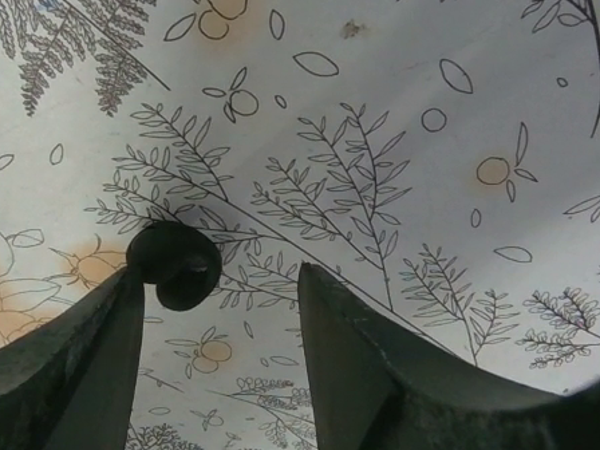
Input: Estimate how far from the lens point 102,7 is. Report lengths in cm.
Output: 11.8 cm or so.
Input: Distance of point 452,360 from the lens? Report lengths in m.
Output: Looks like 0.088 m.
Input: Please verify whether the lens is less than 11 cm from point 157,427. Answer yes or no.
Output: No
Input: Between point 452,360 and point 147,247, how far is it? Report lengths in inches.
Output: Straight line: 3.5 in.
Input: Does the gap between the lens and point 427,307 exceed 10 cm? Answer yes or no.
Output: Yes
